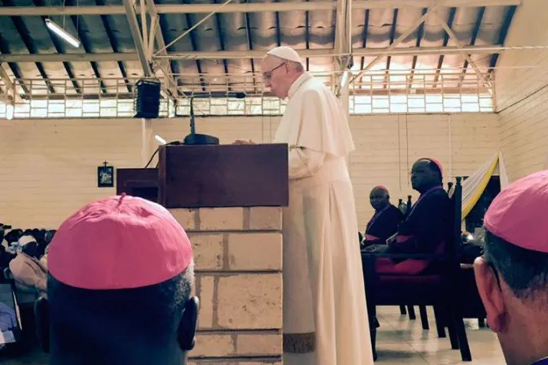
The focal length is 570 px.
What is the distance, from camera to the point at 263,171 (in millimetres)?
1833

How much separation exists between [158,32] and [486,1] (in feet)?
17.6

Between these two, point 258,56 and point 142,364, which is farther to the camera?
point 258,56

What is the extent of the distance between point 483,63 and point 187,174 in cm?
973

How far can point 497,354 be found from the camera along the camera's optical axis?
3.26m

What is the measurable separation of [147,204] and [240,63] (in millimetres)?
10222

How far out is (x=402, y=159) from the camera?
1034 centimetres

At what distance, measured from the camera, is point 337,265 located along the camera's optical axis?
84.8 inches

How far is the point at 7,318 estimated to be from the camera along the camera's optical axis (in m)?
3.56

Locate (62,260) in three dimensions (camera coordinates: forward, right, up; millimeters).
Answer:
(617, -230, -85)

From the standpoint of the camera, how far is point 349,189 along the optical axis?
227cm

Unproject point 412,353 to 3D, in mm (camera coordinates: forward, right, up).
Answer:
(3336, 814, -1006)

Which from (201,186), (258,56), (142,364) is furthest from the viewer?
(258,56)

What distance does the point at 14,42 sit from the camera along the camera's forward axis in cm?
1017

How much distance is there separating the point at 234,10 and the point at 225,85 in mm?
2268

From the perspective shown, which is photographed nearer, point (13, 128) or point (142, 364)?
point (142, 364)

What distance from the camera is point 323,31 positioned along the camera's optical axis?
10.1 m

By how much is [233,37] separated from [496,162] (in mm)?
4969

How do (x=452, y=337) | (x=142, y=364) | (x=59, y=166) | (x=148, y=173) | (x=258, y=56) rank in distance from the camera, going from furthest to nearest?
(x=59, y=166) > (x=258, y=56) > (x=452, y=337) > (x=148, y=173) > (x=142, y=364)

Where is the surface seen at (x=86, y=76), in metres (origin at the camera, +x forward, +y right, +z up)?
(10.92, -3.62, 2.04)

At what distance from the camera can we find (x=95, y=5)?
948 centimetres

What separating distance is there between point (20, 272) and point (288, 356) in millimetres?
2902

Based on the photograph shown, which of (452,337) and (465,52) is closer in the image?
(452,337)
